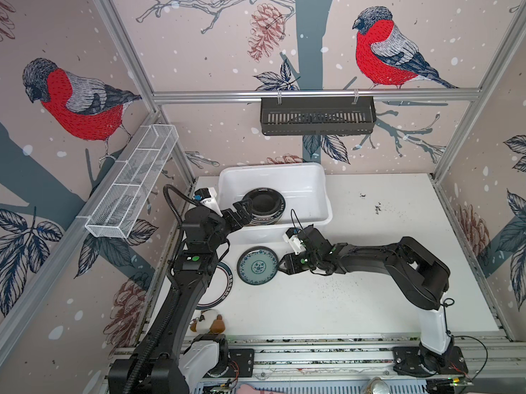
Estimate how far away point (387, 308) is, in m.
0.844
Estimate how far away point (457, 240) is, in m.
1.020
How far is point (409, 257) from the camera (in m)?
0.579
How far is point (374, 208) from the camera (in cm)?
113.7
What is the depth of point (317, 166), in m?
1.091
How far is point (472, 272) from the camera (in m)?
0.954
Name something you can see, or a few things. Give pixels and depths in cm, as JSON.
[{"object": "black plate", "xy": [269, 198], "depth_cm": 111.4}, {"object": "teal patterned small plate", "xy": [257, 265], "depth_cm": 95.1}]
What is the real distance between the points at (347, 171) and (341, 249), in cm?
64.3
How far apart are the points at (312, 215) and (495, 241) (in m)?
0.669
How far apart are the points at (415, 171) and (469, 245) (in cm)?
41.8
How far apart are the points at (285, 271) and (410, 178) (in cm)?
78.1
